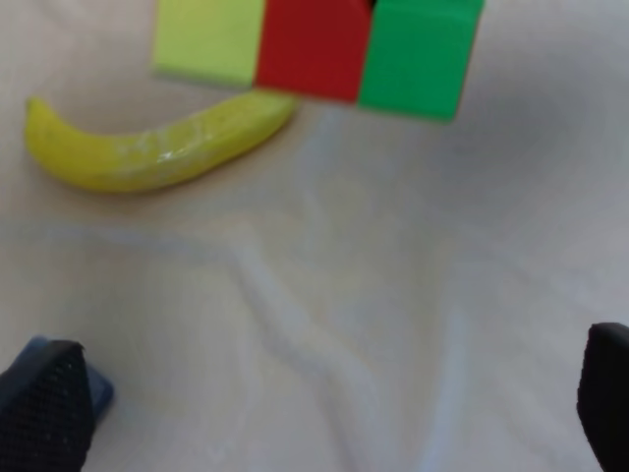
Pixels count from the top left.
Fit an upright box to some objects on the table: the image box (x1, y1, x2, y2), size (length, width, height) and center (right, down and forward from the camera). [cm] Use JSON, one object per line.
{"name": "yellow banana", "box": [25, 91, 297, 193], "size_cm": [17.7, 6.4, 3.2], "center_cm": [-10.4, -6.0, 40.3]}

